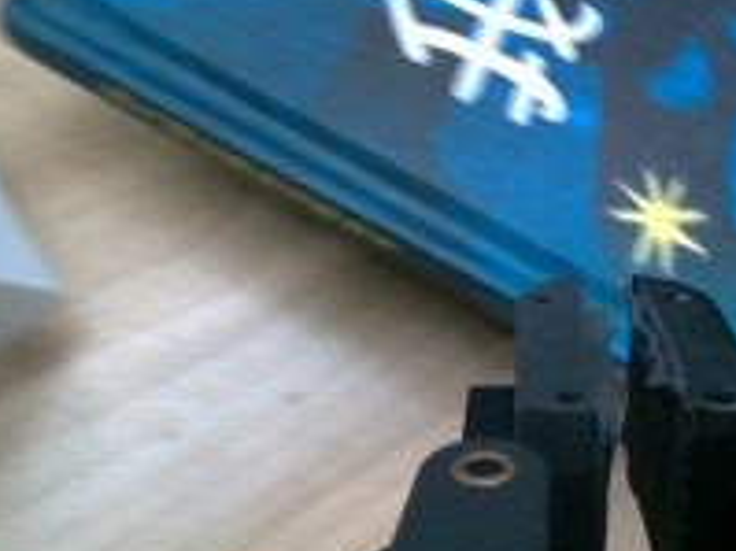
lens-to-pixel x=149, y=301 distance:
143 mm
pixel x=49, y=504 depth:
128 mm
pixel x=449, y=227 observed depth:
134 mm
sensor-to-pixel x=612, y=109 distance:
147 mm
